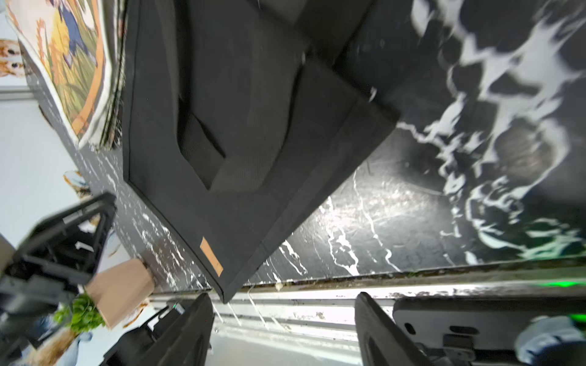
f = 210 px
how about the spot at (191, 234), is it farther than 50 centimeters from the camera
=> nope
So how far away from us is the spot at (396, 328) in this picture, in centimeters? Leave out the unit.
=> 7.4
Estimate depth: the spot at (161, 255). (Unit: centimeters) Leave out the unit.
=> 48.7
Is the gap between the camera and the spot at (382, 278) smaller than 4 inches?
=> nope
